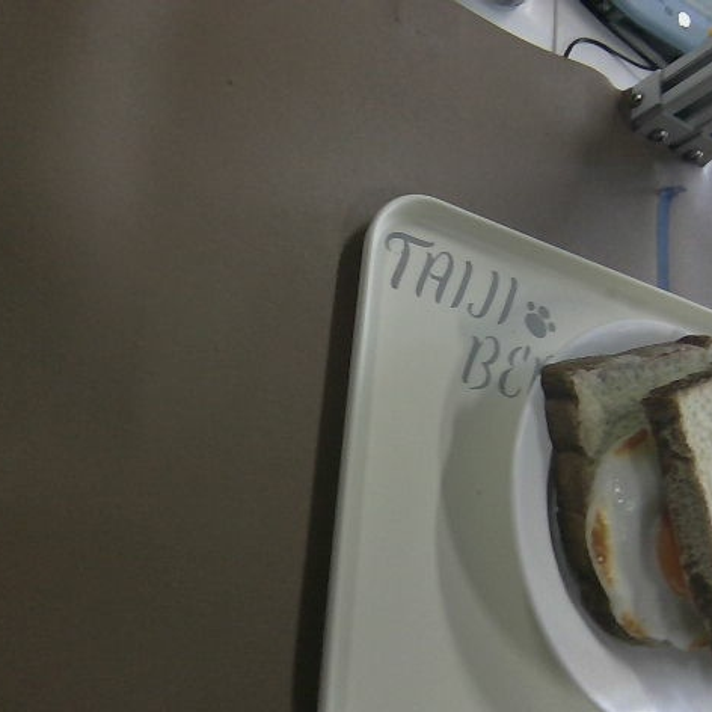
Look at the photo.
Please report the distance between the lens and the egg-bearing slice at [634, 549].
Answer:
Approximately 31.8 centimeters
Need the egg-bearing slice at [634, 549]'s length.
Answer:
Approximately 9.0 centimeters
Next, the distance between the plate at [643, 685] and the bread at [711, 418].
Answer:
Approximately 12.8 centimeters
